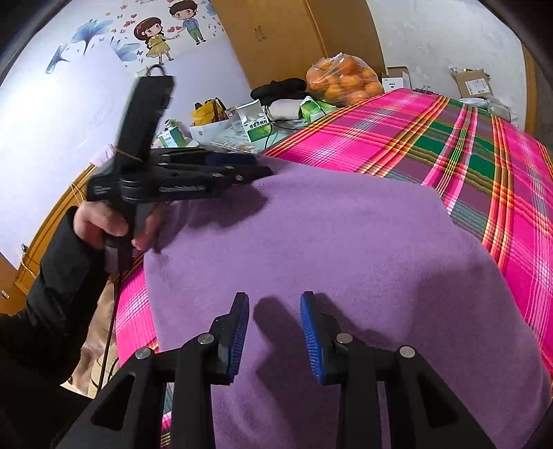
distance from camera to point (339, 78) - 554 mm
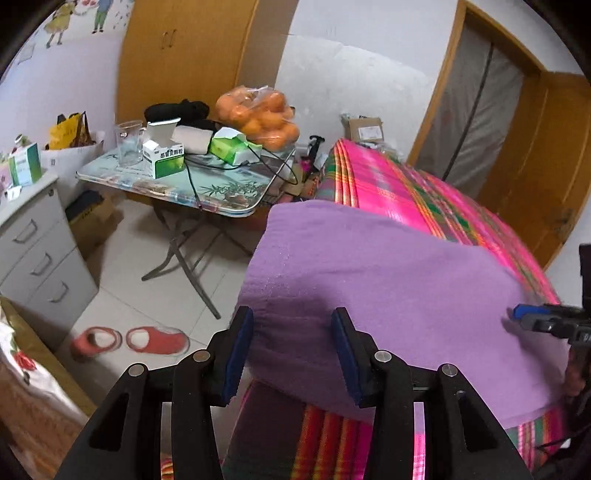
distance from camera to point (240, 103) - 640 mm
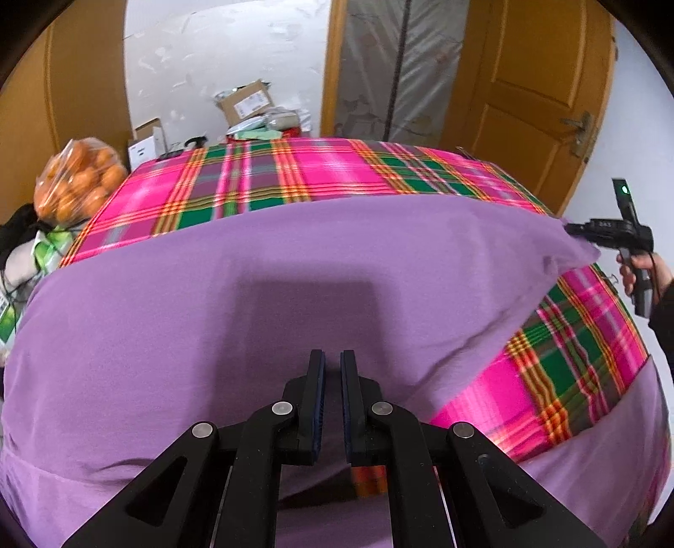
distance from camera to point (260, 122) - 829 mm
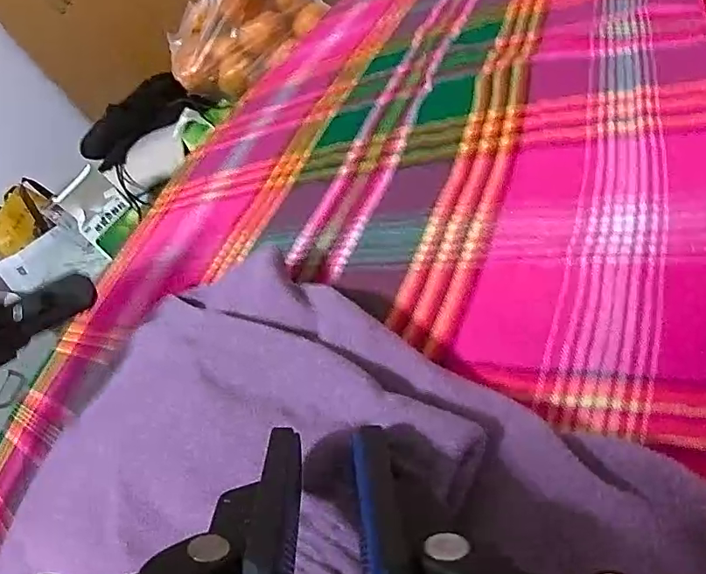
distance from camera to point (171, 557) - 71 mm
